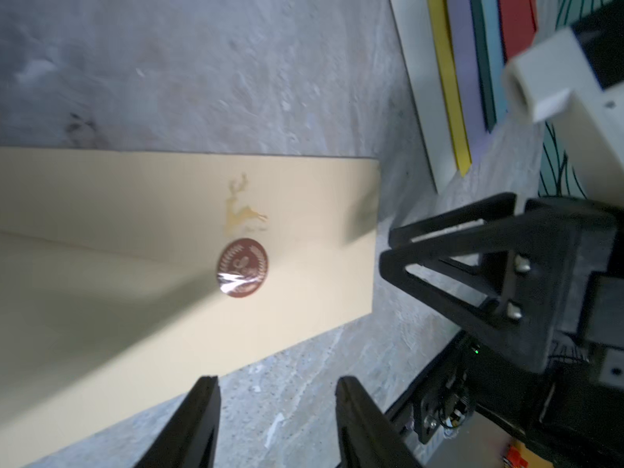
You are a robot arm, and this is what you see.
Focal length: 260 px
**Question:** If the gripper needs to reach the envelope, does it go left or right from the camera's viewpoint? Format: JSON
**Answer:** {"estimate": "left"}

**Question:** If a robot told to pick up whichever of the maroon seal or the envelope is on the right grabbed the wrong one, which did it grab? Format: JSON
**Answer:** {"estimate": "the envelope"}

